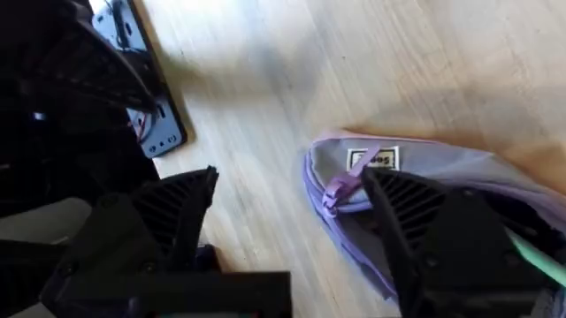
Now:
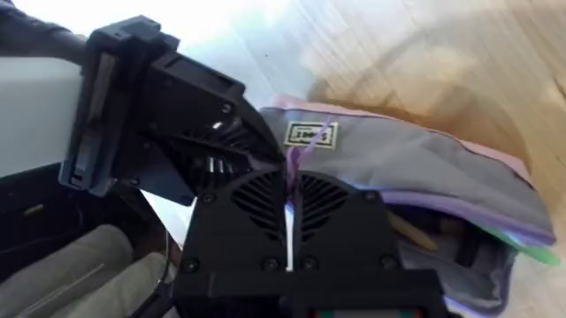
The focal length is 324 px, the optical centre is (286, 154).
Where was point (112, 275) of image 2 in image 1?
hidden
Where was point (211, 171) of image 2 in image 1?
moved
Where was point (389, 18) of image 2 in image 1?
[488, 46]
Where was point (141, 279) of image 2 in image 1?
hidden
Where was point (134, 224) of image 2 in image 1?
hidden
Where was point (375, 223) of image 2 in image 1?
on the gripper
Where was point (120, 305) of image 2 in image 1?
hidden
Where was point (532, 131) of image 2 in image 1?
out of view
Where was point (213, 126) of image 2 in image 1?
moved
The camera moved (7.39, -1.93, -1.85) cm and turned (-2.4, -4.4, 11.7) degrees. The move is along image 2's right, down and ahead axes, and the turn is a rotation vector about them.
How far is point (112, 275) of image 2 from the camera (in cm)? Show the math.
Match in image 1: hidden, so can't triangulate
Depth ≈ 120.5 cm
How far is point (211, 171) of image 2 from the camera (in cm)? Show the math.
Match in image 1: it moved, so can't triangulate
Depth ≈ 20.7 cm
